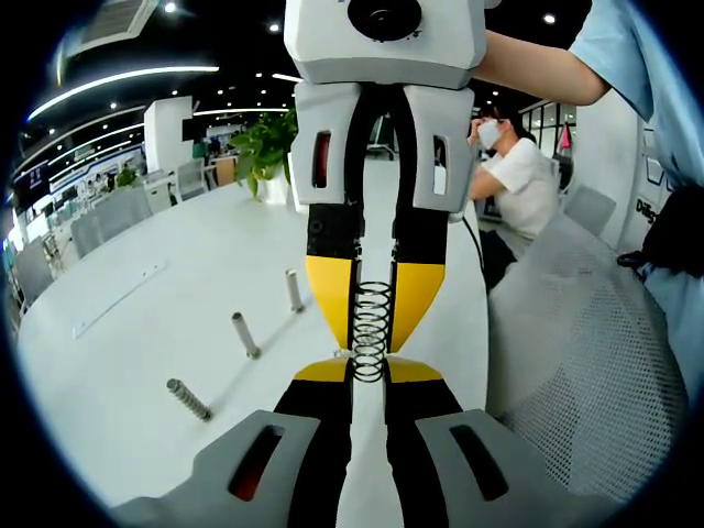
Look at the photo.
> What is the true 3D distance from pixel column 226, row 178 to pixel column 495, row 329 in centimeters? Tell me briefly.
Around 465.5 centimeters.
> Estimate the distance between the camera and pixel column 253, row 145. Give it in centimeters. Tell me briefly.
57.1 centimeters, roughly.
> I need to know if pixel column 326, row 78 is closer than 5 centimeters to the camera.
No
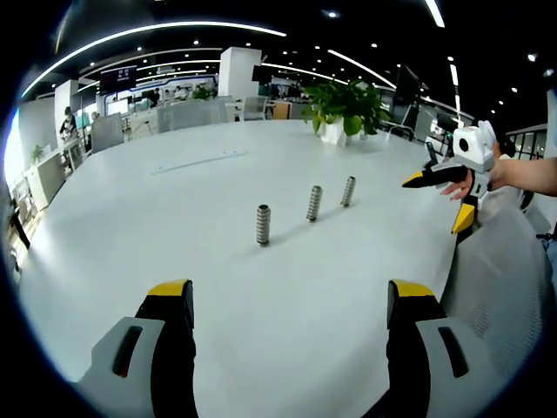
> What is the true 3D distance from pixel column 328, row 132 to pixel column 240, row 91 in centimeters? Tell me briefly.
Around 477.9 centimeters.
> Estimate the distance between the camera and pixel column 420, row 241. Give it in centimeters. Tell me briefly.
25.6 centimeters, roughly.
> I need to know if pixel column 328, row 132 is closer than 100 centimeters to the camera.
Yes
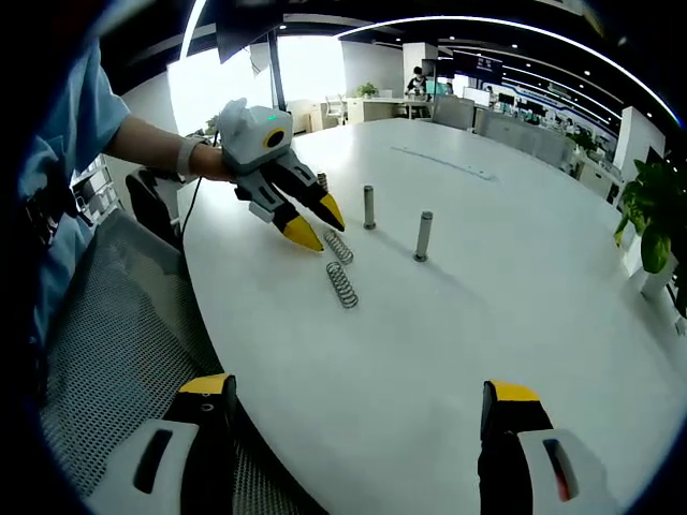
> What is the true 3D distance from pixel column 244, row 102 to pixel column 541, row 245 in centimeters? Tell me briefly.
Around 43.7 centimeters.
> Estimate the distance between the camera and pixel column 389, row 225. Give it in centimeters. Tell me briefly.
30.2 centimeters, roughly.
> I need to know if pixel column 196, row 214 is closer than 30 centimeters to the camera.
No
